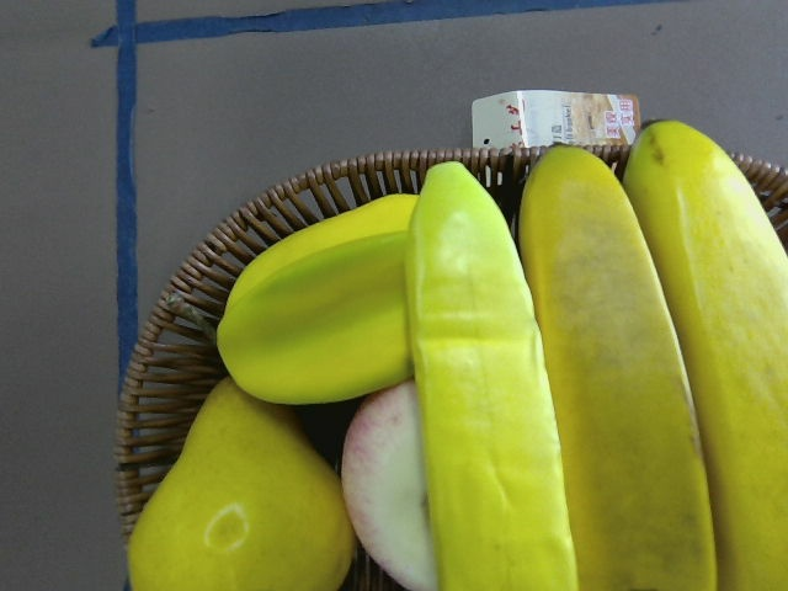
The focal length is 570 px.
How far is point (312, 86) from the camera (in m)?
0.263
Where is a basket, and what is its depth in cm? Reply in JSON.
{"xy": [176, 366], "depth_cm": 22.6}
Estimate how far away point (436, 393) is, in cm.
14.7
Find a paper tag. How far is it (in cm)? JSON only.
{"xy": [518, 117], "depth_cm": 24.7}
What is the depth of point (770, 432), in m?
0.140
